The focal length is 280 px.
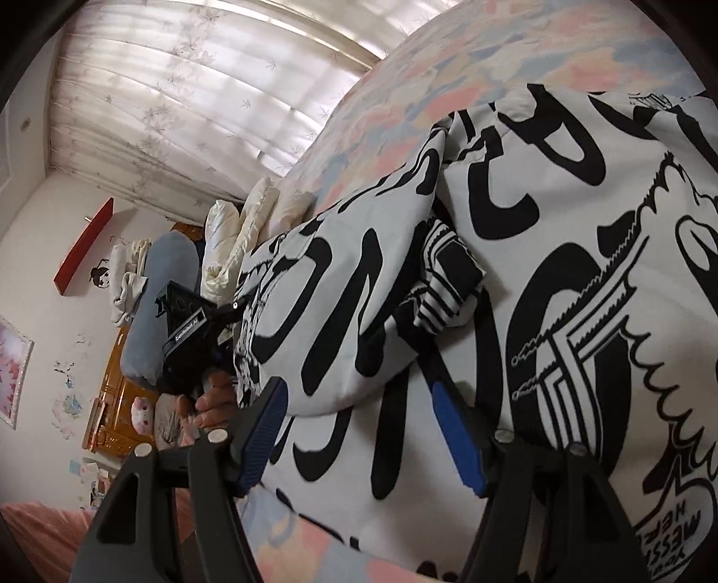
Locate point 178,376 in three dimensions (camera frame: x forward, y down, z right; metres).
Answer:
(0.252, 0.074, -0.202)

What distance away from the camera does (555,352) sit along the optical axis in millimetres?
88

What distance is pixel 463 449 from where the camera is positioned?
79 mm

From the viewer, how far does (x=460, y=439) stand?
3.23 inches

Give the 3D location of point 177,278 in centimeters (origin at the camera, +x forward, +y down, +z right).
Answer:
(85.4, -11.4, -67.0)

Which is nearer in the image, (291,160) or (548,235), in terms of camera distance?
(548,235)

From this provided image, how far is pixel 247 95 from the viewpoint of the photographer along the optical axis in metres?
0.867

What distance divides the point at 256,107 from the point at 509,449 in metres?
1.387

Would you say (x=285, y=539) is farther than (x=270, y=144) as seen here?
No

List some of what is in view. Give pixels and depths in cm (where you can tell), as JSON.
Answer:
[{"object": "sleeve", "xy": [350, 309]}, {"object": "garment", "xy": [583, 250], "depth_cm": 8.9}, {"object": "striped cuff", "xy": [444, 287], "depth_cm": 11.3}]

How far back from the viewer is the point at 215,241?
17.57 inches

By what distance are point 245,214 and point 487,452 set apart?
54.1 cm

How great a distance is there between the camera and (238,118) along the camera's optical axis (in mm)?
966

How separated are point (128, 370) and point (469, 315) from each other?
3.363ft

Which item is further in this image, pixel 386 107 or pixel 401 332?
pixel 386 107

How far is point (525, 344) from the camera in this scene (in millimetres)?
101

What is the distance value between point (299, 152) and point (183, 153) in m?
0.619

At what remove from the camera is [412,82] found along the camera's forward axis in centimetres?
36.8
